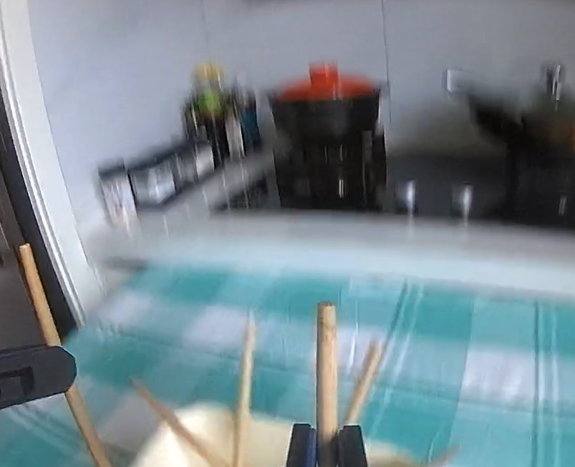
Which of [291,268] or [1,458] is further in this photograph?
[291,268]

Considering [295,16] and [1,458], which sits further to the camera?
[295,16]

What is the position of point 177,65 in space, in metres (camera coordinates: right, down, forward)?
(-0.281, -0.437, 1.045)

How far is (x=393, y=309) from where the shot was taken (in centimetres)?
53.2

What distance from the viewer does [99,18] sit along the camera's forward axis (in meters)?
0.780

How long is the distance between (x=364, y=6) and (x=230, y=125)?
1.471 feet

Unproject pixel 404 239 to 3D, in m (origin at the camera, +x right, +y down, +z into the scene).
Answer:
(0.160, 0.006, 0.590)

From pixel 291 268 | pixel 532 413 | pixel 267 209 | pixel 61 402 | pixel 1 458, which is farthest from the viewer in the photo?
pixel 267 209

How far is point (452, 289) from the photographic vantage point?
549mm

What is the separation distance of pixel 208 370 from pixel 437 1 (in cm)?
93.6

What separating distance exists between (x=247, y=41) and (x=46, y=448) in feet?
3.439

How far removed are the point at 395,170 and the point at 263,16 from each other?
0.570 metres

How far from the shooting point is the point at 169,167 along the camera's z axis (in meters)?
0.891

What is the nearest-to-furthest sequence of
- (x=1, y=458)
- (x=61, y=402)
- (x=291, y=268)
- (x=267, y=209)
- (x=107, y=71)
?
1. (x=1, y=458)
2. (x=61, y=402)
3. (x=291, y=268)
4. (x=267, y=209)
5. (x=107, y=71)

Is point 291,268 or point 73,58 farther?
point 73,58

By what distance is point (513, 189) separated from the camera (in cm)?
69.0

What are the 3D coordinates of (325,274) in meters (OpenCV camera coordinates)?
(0.053, 0.058, 0.619)

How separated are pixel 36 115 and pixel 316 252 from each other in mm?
549

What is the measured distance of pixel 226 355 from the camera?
499mm

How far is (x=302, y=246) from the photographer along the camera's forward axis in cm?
62.1

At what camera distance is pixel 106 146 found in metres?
0.846

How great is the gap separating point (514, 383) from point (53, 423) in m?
0.515

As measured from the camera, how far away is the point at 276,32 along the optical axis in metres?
1.076
